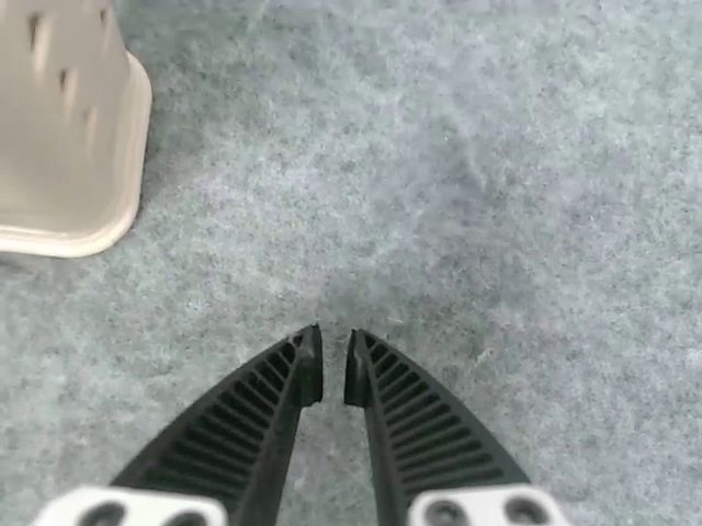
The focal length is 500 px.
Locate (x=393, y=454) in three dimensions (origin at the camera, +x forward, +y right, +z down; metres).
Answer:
(0.088, 0.008, 0.035)

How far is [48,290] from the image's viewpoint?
0.486 ft

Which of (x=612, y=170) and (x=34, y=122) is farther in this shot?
(x=612, y=170)

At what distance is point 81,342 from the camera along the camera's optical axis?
0.147m

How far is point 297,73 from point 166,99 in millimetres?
46

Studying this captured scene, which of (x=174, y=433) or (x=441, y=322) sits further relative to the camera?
(x=441, y=322)

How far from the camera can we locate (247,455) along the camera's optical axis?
88 millimetres

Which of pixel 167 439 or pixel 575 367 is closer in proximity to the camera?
pixel 167 439

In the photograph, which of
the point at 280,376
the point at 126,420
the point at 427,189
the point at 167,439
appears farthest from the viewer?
the point at 427,189

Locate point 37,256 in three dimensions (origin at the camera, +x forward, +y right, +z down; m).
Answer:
(0.150, -0.092, 0.000)

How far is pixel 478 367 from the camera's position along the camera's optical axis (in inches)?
6.59

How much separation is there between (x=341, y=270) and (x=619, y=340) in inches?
4.06

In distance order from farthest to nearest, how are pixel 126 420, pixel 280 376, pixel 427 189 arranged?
pixel 427 189
pixel 126 420
pixel 280 376

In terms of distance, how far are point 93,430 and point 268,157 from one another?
0.098 m

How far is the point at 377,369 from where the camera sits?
0.375ft

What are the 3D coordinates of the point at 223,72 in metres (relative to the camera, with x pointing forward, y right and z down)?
(0.171, -0.042, -0.064)

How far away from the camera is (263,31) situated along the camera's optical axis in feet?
0.581

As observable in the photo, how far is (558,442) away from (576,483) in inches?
0.56

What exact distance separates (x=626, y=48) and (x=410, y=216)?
12.2 cm

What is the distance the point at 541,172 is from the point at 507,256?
3.6 centimetres

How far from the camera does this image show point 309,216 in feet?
0.549

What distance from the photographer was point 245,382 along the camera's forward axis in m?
0.106

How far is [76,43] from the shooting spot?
10.6 centimetres
